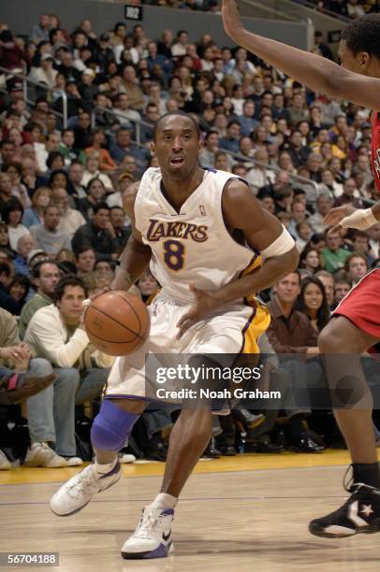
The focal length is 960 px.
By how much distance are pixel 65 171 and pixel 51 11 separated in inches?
245

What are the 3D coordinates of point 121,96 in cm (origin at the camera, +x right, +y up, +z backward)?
(-100, 275, -1400)

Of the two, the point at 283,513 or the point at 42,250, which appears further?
the point at 42,250

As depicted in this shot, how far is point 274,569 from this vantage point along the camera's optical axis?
134 inches

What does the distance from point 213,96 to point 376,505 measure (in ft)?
41.6

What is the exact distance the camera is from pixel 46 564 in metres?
3.42

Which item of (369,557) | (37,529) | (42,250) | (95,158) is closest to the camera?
(369,557)

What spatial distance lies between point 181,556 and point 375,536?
2.95 feet

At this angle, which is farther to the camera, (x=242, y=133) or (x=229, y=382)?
(x=242, y=133)

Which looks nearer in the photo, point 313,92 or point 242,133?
point 242,133

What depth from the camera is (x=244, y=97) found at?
16.5 m

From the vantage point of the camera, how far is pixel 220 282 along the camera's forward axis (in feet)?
14.1

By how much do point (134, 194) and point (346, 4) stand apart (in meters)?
18.8

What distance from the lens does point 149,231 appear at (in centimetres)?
434

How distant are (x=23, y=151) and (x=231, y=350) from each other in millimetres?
7739

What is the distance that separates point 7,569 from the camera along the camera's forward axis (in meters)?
3.28

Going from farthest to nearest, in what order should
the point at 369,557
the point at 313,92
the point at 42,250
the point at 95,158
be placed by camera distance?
1. the point at 313,92
2. the point at 95,158
3. the point at 42,250
4. the point at 369,557

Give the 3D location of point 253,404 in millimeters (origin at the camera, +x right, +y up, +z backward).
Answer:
(530, -992, -8078)

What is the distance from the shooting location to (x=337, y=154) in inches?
645

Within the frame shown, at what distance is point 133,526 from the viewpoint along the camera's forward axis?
14.6ft

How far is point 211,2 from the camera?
62.6 feet

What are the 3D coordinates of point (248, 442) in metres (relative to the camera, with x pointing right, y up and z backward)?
(0.50, -1.34, -8.23)

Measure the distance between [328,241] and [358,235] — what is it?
1.78ft
